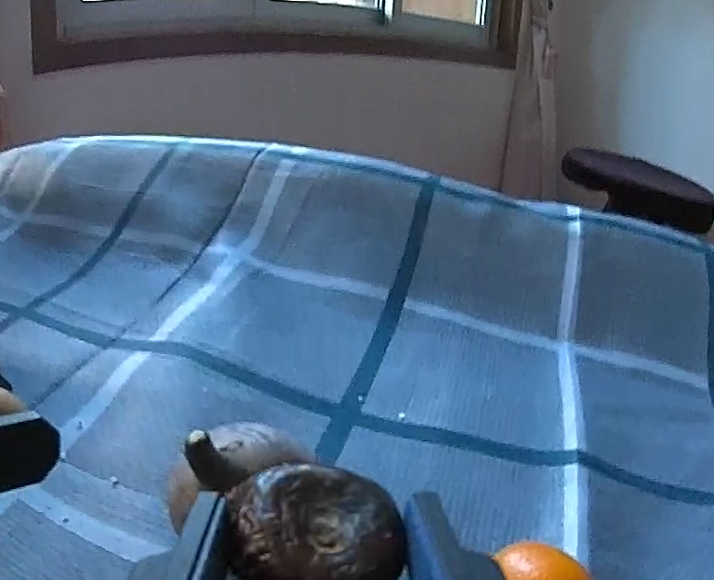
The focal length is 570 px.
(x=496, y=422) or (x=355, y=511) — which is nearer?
(x=355, y=511)

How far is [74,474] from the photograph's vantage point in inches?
7.45

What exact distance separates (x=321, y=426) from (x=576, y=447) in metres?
0.114

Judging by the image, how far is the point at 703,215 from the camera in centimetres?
171.6

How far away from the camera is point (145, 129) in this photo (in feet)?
4.129

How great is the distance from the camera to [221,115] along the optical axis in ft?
4.598

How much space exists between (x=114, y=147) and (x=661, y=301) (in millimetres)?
436

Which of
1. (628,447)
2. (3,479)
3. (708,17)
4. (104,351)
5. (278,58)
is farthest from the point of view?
(708,17)

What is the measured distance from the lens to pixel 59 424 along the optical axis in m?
0.214

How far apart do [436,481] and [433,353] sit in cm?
9.4

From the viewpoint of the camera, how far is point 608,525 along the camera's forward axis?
7.53 inches

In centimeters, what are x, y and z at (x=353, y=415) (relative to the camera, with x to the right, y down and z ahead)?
(-0.1, 5.5, 24.5)

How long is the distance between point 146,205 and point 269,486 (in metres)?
0.329

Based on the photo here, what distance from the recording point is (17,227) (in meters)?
0.392

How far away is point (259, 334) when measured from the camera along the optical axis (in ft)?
0.944

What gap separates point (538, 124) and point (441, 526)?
2.427m

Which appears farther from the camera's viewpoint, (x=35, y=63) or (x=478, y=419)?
(x=35, y=63)

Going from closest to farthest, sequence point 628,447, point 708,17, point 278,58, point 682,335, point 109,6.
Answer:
point 628,447 → point 682,335 → point 109,6 → point 278,58 → point 708,17

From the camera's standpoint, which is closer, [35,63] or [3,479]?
[3,479]

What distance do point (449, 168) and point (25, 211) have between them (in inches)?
76.35

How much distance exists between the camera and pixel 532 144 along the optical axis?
2323 millimetres

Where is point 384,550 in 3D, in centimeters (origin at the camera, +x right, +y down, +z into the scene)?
(0.6, 5.1, 10.3)

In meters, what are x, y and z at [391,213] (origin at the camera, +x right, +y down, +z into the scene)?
(0.023, -0.051, 0.375)
